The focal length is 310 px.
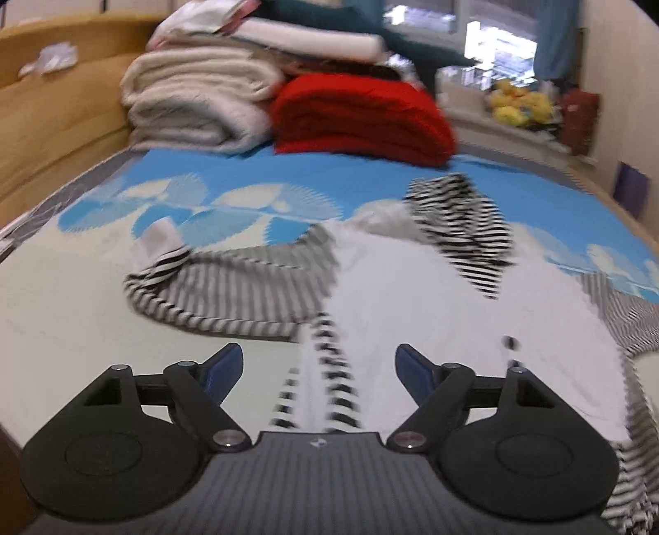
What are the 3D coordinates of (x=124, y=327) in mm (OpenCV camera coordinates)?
(-271, 70, 352)

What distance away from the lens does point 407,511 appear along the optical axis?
39 mm

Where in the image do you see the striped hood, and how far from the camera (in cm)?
[461, 218], 57.7 cm

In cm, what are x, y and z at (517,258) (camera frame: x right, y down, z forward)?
(37.9, -3.4, 51.4)

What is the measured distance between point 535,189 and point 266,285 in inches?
39.56

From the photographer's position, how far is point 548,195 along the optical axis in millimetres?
844

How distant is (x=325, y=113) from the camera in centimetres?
81.3

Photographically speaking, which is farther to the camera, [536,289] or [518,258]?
[518,258]

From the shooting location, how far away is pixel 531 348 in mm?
339

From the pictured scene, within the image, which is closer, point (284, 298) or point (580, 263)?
point (284, 298)

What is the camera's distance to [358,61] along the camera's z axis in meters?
0.795

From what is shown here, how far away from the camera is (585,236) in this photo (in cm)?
63.7

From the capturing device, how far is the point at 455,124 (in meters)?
1.218

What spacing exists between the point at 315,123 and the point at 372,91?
19.9 cm

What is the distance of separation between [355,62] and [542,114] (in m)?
1.088

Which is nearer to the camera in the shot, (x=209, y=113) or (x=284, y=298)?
(x=284, y=298)

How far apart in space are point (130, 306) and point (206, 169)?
0.541 m

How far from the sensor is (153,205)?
0.623 meters
